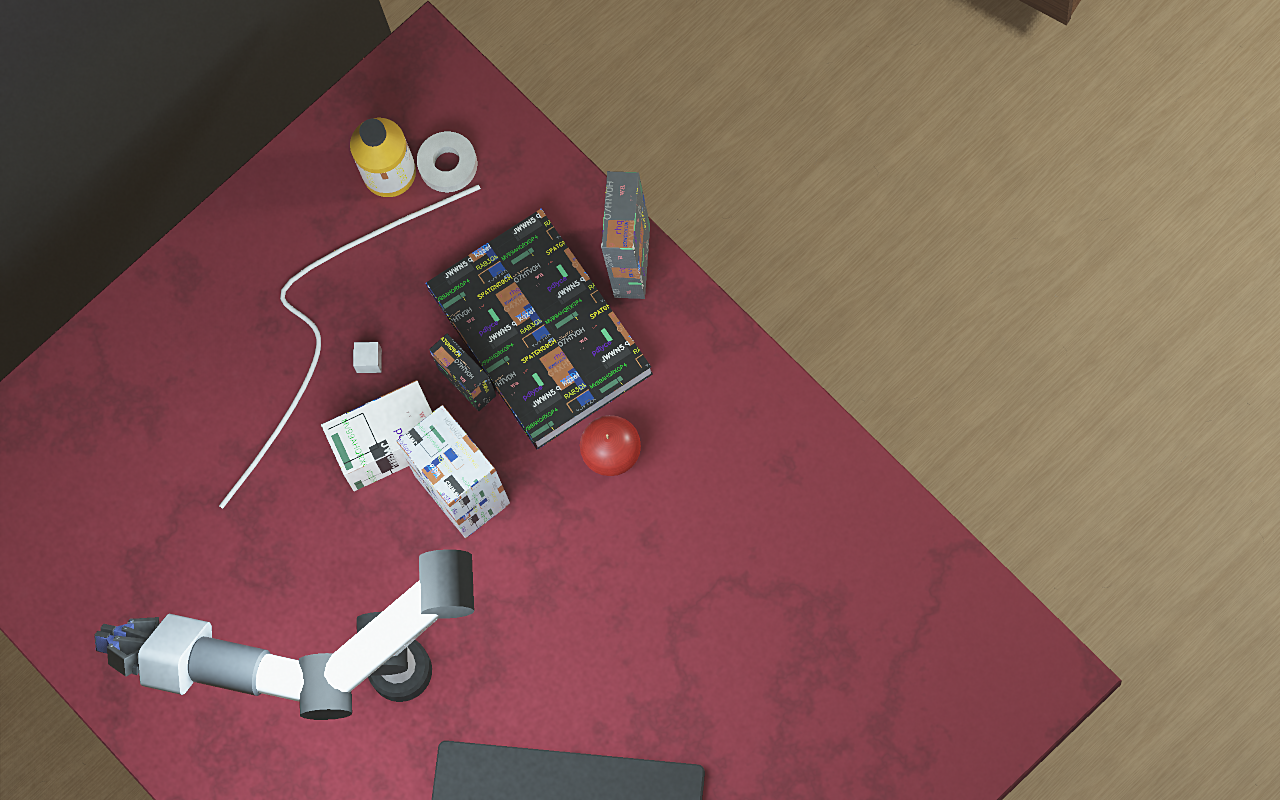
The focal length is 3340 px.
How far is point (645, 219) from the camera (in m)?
3.90
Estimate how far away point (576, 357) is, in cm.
388.8
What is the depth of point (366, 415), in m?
3.84
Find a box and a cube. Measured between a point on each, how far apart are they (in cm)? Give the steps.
Box: at (376, 434), depth ≈ 383.2 cm
Cube: at (367, 357), depth ≈ 390.8 cm
Difference across the image ≈ 9.1 cm
Depth difference = 390.8 - 383.2 = 7.6 cm
Straight-line distance = √(difference across the image² + depth difference²) = √(9.1² + 7.6²) = 11.9 cm
